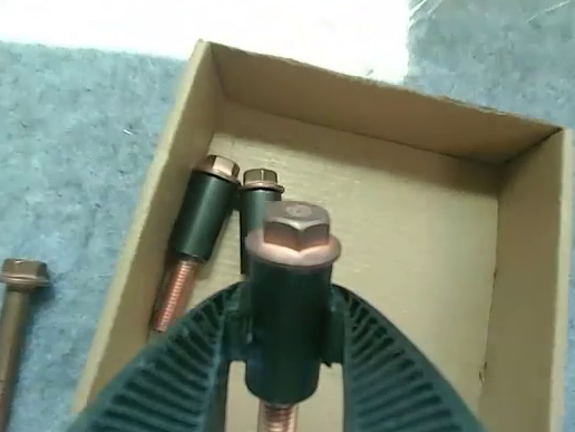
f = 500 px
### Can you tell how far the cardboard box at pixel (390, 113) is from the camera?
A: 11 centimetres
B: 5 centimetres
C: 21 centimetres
C

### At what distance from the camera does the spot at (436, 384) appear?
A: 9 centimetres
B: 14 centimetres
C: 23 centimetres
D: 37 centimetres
A

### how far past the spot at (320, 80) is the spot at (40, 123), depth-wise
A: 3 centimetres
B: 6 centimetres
A

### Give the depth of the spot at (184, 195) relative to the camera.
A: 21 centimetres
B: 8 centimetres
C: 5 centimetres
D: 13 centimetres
A

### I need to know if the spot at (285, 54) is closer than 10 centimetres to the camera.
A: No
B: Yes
A

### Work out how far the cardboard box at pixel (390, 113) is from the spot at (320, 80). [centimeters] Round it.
3 centimetres

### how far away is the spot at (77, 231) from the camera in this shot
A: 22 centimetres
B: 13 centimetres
A

